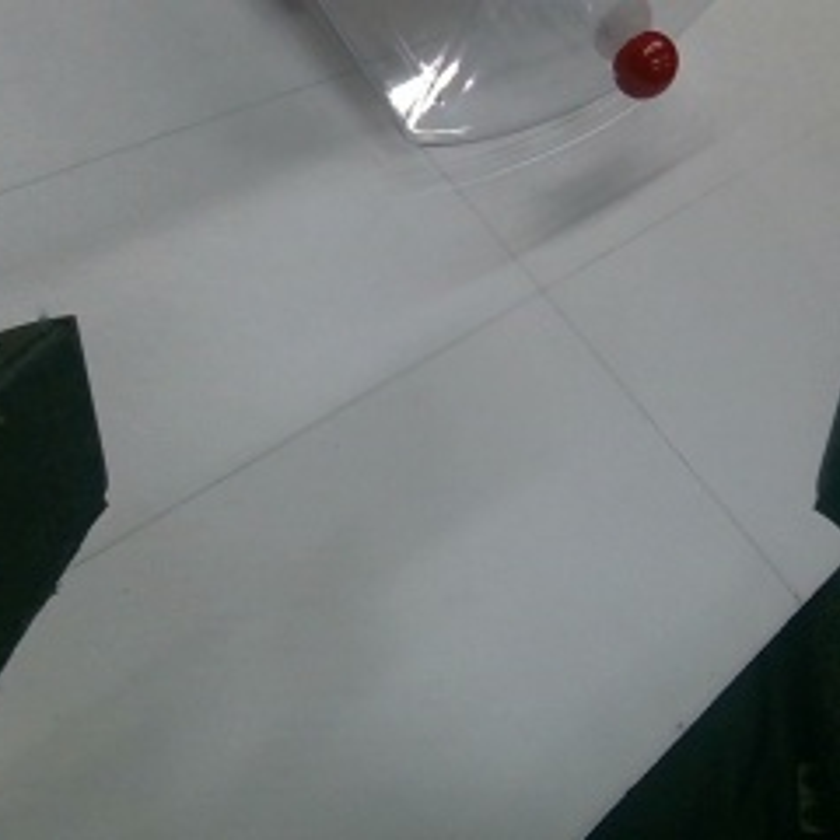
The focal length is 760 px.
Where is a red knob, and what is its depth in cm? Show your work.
Position in the image: (649, 54)
Endpoints: (614, 64), (677, 64)
Apparent size = 677 - 614 = 63 px
True size ≈ 1.7 cm
Distance from the camera = focal length * true size / apparent size = 760 * 1.7 / 63 = 20.5 cm
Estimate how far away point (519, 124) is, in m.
0.240
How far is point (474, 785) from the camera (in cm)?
15.6
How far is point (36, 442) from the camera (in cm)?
7.7
